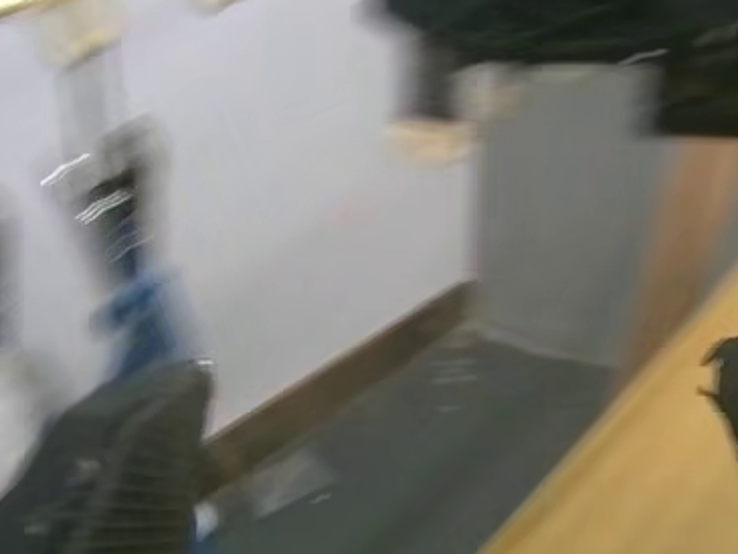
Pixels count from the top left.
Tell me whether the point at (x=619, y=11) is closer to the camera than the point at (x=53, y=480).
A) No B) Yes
A
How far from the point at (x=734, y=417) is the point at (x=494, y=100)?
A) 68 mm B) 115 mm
B
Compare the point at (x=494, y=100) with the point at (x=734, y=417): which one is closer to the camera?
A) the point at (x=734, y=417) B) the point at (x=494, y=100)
A
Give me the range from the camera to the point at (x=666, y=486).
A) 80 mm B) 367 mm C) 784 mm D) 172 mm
B
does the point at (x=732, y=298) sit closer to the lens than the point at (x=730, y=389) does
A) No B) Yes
A
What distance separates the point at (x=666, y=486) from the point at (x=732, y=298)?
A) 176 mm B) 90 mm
A
